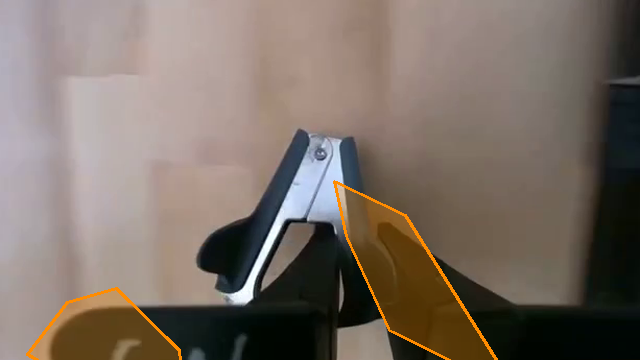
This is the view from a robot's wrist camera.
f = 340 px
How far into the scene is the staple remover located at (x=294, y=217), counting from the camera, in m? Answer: 0.093 m.
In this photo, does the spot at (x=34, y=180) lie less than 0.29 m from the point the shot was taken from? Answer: Yes.
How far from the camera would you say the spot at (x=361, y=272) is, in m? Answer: 0.087 m.
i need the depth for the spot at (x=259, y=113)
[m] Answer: 0.118 m.
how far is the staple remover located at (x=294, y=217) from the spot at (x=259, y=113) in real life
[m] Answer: 0.044 m.
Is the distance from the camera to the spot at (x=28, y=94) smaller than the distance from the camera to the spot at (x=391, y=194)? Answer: No.
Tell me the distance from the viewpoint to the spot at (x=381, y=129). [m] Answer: 0.106 m.
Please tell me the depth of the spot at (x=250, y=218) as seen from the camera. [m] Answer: 0.098 m.
